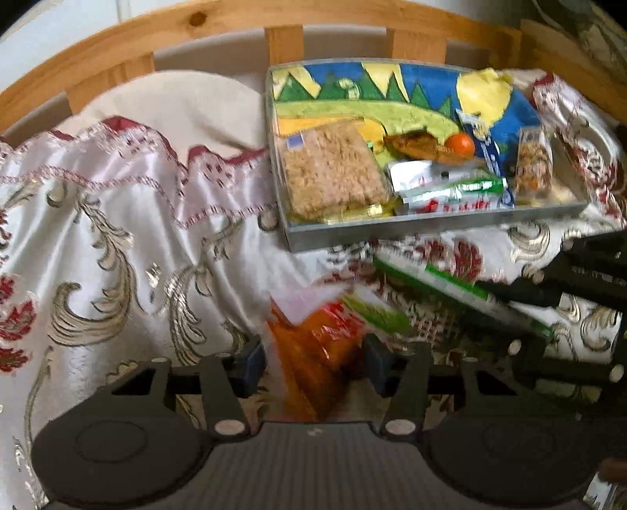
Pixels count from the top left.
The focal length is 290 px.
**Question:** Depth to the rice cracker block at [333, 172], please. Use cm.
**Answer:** 22.0cm

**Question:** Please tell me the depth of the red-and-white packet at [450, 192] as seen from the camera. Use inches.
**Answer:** 7.9in

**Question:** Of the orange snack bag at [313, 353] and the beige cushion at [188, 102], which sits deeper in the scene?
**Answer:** the beige cushion

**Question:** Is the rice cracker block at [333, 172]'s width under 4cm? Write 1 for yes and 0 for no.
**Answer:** 0

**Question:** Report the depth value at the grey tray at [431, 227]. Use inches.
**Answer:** 8.6in

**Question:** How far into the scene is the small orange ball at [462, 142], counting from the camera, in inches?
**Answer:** 9.4in

